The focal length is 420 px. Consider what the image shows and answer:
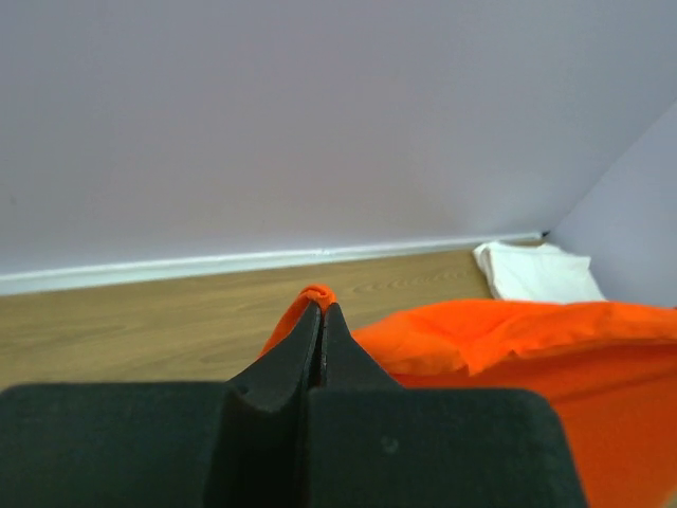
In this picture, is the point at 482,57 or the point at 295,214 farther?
the point at 295,214

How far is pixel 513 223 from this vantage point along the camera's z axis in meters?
0.871

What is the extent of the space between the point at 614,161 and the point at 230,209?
728 mm

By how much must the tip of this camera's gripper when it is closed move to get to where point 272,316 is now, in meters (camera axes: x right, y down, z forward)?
(-0.097, 0.068, 0.471)

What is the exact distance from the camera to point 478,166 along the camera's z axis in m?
0.685

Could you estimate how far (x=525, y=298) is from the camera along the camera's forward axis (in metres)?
0.738

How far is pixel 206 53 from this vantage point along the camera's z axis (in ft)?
1.355

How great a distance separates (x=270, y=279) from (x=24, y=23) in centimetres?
42.0

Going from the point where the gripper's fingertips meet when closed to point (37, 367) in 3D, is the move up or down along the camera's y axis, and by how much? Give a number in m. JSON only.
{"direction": "down", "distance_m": 0.112}

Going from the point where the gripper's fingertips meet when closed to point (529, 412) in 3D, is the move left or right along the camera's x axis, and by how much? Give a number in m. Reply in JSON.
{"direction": "right", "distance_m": 0.021}

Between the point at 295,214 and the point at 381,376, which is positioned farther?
the point at 295,214

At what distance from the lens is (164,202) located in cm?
54.7

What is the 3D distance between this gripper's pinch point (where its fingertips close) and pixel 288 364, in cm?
5.9

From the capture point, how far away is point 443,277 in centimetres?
76.2

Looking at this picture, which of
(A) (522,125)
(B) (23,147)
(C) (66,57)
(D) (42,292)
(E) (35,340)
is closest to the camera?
(C) (66,57)

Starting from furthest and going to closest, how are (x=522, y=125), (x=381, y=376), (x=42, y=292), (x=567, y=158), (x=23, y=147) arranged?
(x=567, y=158) > (x=522, y=125) > (x=42, y=292) > (x=23, y=147) > (x=381, y=376)

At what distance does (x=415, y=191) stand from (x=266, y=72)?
326 millimetres

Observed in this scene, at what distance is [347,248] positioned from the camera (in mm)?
745

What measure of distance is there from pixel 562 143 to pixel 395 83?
1.212 ft

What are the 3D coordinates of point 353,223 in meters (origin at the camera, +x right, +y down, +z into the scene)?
(0.021, -0.060, 0.706)

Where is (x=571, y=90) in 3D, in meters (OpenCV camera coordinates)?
(0.342, -0.250, 0.609)

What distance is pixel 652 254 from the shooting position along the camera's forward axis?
75.8 cm

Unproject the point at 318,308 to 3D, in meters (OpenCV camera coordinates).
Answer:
(-0.007, 0.016, 0.138)

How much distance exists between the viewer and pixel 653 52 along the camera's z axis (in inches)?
23.46

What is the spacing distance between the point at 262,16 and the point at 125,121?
185mm

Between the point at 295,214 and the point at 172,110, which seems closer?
the point at 172,110

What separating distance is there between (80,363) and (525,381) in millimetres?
521
